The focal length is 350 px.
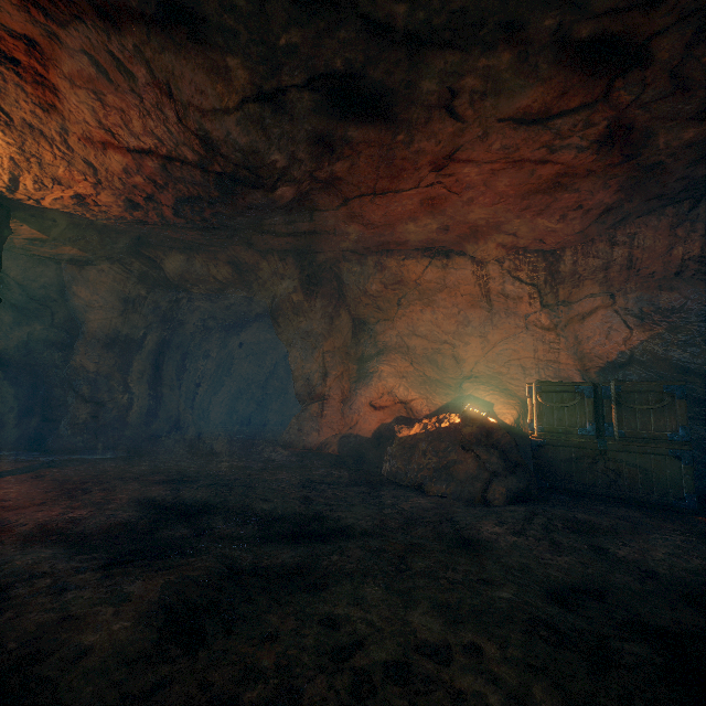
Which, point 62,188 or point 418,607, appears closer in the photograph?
point 418,607

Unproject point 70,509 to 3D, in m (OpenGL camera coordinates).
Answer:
(-3.63, -2.00, -4.53)

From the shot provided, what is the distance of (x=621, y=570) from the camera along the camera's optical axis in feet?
10.4

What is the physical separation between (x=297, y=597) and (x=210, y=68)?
5.07 metres

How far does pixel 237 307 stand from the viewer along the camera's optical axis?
13.8 meters

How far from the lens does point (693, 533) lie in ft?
13.3

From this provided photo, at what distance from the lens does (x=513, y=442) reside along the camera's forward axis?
19.4 feet

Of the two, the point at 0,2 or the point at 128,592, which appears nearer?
the point at 128,592

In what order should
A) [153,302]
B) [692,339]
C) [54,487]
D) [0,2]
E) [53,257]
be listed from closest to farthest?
[0,2] → [54,487] → [692,339] → [53,257] → [153,302]

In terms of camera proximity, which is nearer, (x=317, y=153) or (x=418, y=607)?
(x=418, y=607)

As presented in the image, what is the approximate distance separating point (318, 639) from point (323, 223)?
7045mm

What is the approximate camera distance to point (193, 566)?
3.05 metres

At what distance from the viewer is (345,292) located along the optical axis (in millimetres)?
10008

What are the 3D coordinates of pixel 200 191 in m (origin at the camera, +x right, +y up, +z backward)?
(-2.39, 2.53, -5.52)

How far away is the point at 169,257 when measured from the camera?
31.0 ft

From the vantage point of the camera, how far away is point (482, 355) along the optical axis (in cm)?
996

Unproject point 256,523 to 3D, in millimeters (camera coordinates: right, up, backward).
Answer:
(-1151, -2033, -4211)

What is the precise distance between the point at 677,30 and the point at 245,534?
6.57 metres

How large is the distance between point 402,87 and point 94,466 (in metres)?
8.58

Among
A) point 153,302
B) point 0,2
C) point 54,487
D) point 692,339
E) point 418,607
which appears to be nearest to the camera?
point 418,607

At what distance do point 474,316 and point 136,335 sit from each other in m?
10.1

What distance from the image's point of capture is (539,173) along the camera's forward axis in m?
5.32

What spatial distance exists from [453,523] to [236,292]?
936 centimetres
